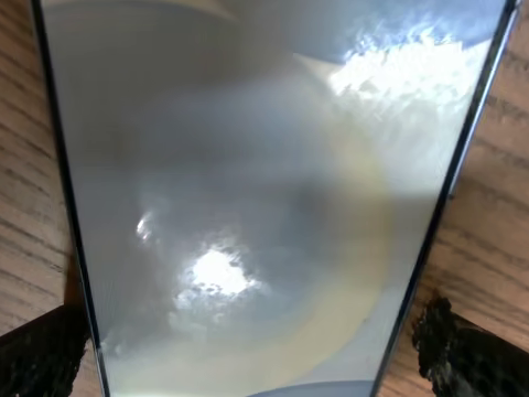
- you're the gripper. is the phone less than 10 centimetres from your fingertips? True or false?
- True.
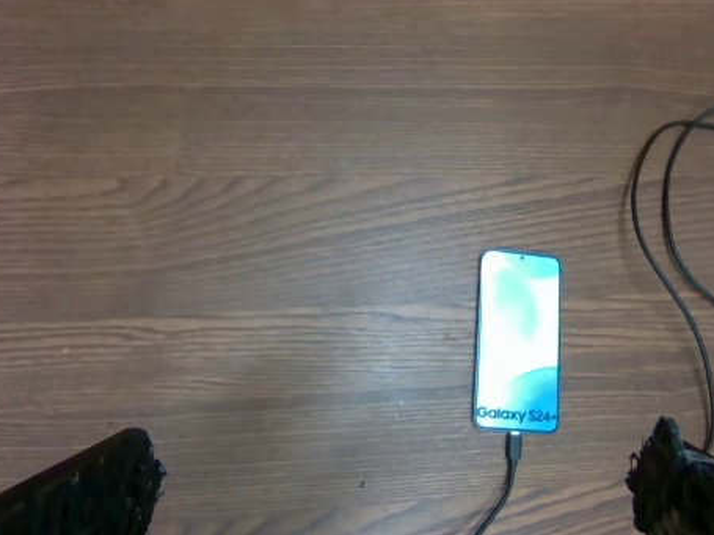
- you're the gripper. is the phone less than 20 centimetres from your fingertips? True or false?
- False.
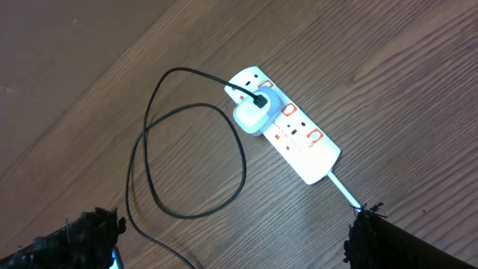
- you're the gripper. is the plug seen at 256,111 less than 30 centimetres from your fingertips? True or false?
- True.
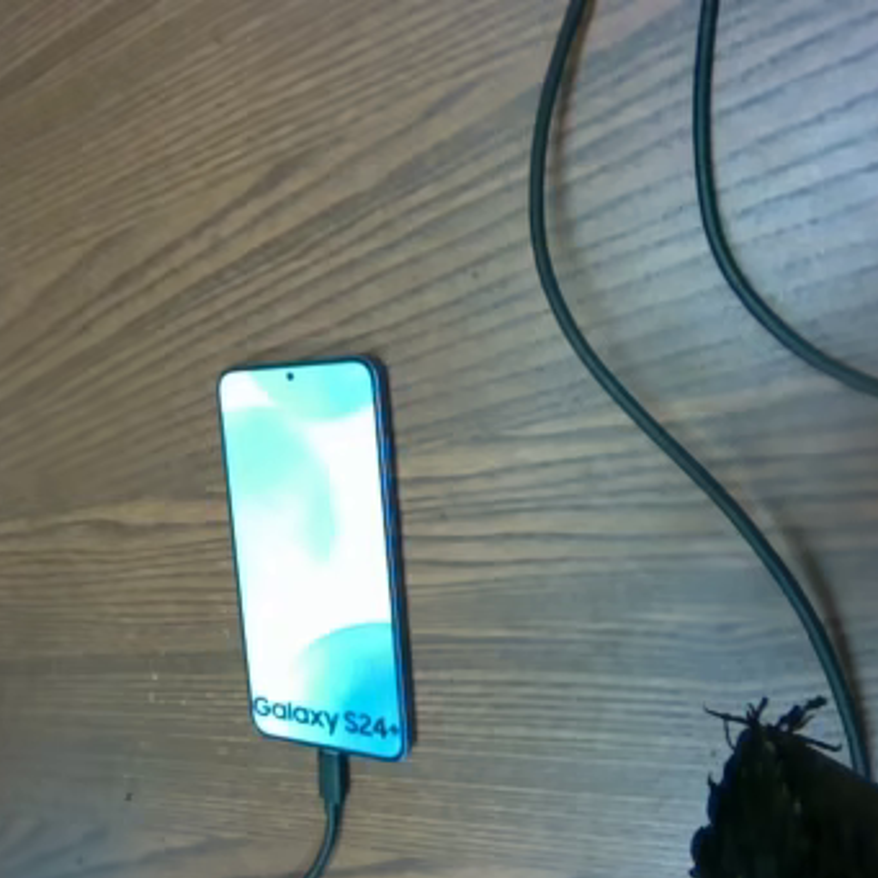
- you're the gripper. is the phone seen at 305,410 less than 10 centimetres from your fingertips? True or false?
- False.
